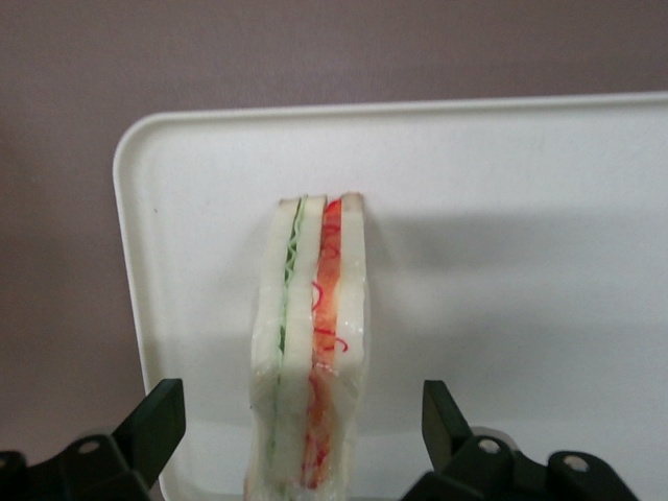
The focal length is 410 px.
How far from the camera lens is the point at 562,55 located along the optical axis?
204 mm

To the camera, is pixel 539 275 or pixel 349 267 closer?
pixel 349 267

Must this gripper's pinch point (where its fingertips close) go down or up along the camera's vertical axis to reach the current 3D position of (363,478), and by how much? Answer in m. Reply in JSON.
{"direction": "down", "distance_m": 0.094}

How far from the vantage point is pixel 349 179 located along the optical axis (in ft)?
0.74

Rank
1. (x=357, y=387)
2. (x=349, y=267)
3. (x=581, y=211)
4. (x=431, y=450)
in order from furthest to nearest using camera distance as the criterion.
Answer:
(x=581, y=211)
(x=349, y=267)
(x=357, y=387)
(x=431, y=450)

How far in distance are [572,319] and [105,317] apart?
284 mm

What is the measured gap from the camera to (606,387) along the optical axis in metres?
0.24

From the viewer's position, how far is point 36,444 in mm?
281

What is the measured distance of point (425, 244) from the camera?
22.9 cm

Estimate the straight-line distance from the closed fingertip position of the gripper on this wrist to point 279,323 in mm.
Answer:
29

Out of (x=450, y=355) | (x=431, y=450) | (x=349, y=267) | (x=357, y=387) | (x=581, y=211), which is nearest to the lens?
(x=431, y=450)

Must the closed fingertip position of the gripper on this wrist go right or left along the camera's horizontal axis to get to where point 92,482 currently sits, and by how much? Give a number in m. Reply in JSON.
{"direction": "left", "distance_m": 0.043}

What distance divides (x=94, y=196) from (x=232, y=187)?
0.09m

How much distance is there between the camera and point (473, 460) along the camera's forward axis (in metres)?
0.10

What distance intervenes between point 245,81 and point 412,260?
0.14 metres

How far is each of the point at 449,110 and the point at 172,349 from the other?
0.21m

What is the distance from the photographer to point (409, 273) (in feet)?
0.77

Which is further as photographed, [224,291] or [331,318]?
[224,291]

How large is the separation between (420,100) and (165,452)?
19.6cm

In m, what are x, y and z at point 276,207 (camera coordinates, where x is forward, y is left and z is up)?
(0.231, 0.035, 0.028)

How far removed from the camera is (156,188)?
0.23m

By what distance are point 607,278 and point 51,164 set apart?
328 mm

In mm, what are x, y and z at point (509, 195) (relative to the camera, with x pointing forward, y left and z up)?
(220, -95, 33)

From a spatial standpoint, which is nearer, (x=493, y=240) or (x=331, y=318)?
(x=331, y=318)

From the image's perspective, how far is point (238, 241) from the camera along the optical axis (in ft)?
0.78

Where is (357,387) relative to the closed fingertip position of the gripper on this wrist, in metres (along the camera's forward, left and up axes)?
(0.005, -0.021, -0.003)

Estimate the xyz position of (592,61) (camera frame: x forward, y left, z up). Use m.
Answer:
(0.204, -0.129, 0.099)
